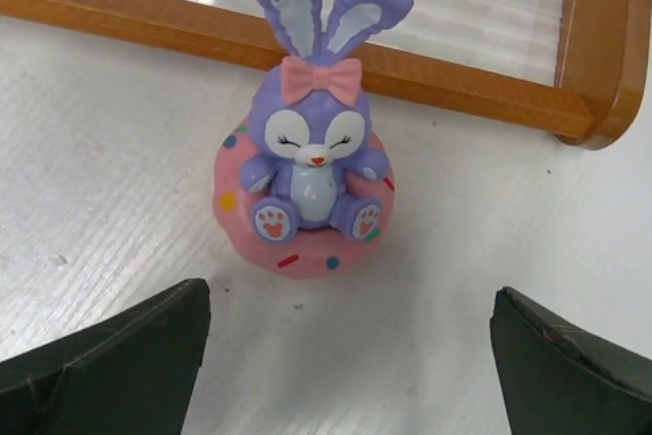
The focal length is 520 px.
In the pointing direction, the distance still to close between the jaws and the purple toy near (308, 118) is 3.3cm.
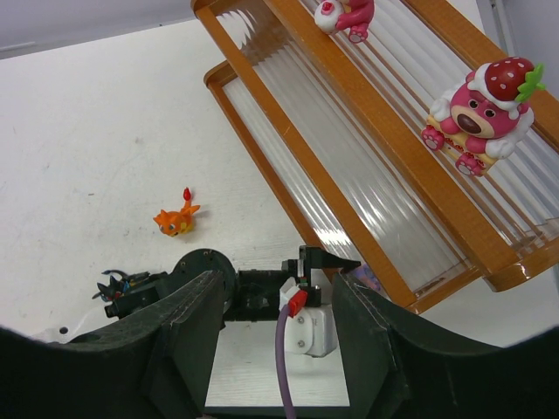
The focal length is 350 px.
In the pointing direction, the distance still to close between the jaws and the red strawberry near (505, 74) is 6.9cm.
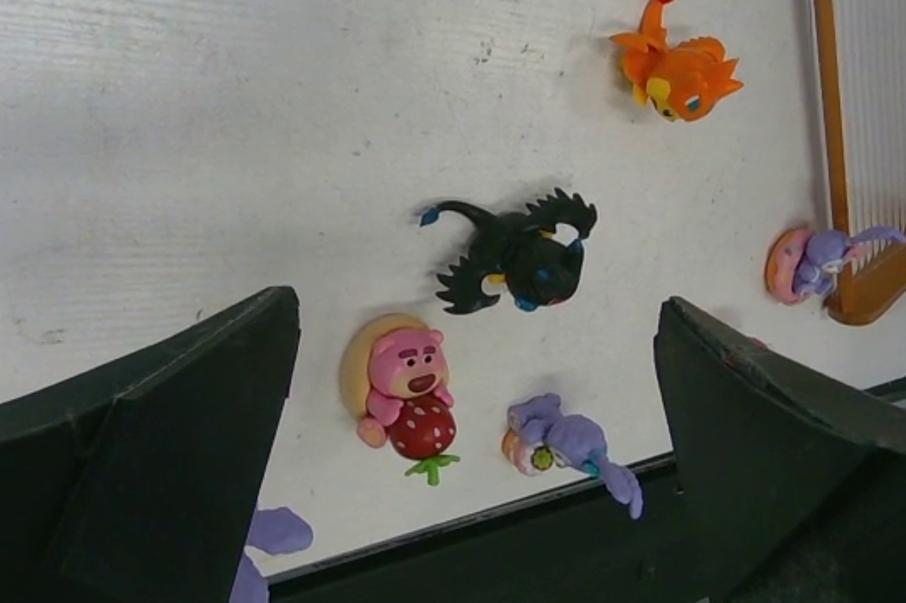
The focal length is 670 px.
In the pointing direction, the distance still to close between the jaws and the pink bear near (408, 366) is 6.4cm.
